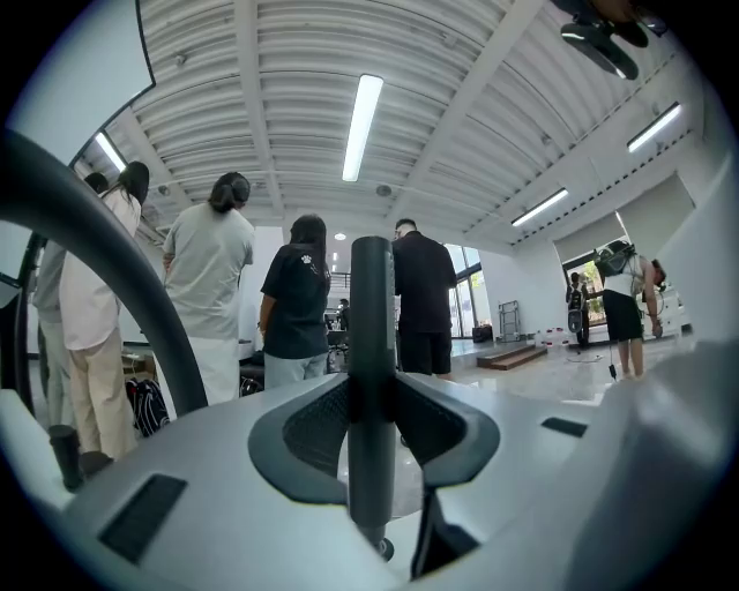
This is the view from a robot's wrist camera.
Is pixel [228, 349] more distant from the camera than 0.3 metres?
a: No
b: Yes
b: Yes
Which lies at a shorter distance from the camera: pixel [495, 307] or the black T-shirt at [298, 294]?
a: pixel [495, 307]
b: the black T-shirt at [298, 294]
b: the black T-shirt at [298, 294]
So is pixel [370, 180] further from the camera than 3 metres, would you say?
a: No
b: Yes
a: No
